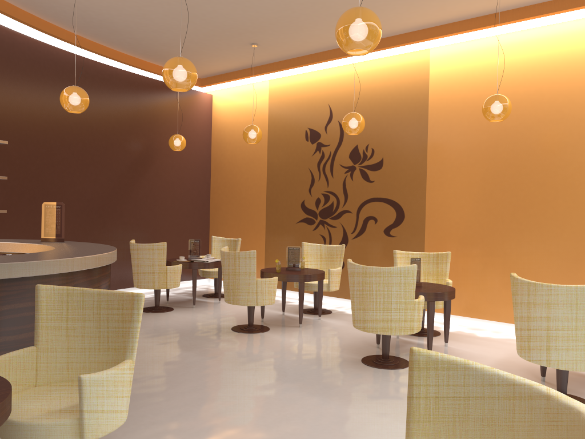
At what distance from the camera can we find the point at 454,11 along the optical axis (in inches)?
247

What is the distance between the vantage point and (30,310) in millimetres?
3406

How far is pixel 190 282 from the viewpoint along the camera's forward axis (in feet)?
32.8

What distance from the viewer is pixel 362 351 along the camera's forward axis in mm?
5410

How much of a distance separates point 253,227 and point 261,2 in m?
4.34

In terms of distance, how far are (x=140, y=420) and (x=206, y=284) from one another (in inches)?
258

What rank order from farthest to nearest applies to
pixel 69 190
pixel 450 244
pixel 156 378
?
pixel 69 190
pixel 450 244
pixel 156 378

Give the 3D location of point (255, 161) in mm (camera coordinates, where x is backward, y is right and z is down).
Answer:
(-9436, -697, -1080)

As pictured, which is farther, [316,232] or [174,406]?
[316,232]

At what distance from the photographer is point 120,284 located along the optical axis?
8593mm

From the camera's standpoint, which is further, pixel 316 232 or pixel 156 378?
pixel 316 232

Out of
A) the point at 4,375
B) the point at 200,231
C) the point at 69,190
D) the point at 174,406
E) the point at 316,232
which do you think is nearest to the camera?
the point at 4,375

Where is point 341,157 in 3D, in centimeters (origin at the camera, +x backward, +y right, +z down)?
(-822, 80, -101)

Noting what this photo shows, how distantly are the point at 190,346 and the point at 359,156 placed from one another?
4103 millimetres

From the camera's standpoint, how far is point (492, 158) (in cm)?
672

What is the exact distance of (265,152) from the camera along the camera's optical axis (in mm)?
9265

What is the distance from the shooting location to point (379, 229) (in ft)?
25.5

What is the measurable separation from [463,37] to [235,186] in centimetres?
484

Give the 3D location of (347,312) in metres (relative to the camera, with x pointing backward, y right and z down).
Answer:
(-7.52, 0.81, 1.39)

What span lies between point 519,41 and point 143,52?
561cm

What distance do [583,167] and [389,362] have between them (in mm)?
3408

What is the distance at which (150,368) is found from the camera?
467cm

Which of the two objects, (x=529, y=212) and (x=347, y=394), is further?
(x=529, y=212)
